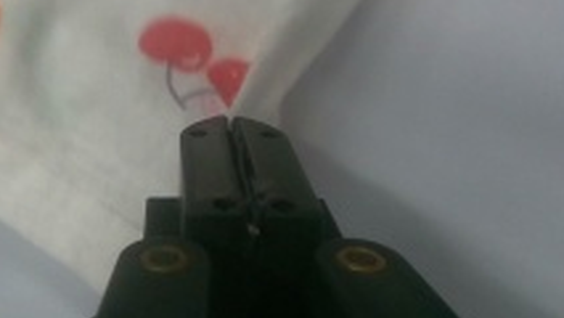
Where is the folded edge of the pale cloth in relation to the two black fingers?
At their tips
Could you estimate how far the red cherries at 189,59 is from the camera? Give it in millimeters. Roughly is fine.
126 mm
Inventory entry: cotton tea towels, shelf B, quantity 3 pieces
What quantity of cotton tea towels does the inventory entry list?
The entry lists 3 pieces.
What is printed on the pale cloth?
Red cherry-like shapes
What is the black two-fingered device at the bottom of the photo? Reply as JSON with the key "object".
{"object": "gripper"}
